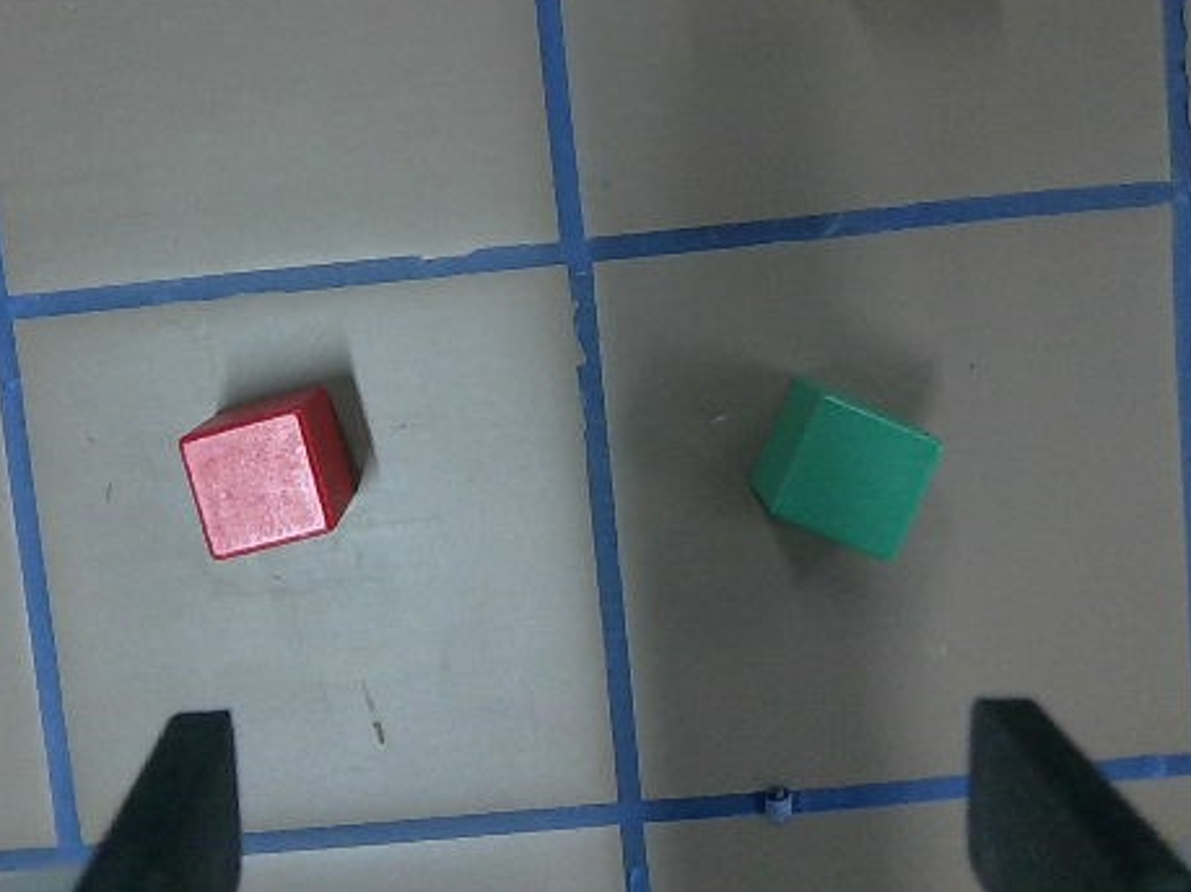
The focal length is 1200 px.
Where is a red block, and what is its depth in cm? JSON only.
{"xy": [271, 470], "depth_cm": 45.0}
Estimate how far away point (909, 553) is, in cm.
49.3
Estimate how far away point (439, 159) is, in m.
0.485
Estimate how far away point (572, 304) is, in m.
0.489
